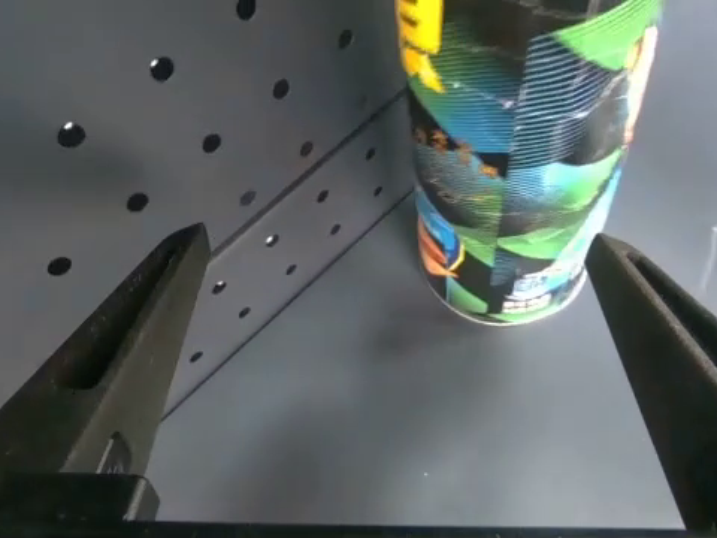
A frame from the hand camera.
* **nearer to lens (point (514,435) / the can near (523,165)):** can near (523,165)
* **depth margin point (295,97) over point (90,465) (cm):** 7
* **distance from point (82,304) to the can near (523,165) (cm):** 12
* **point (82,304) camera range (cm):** 13
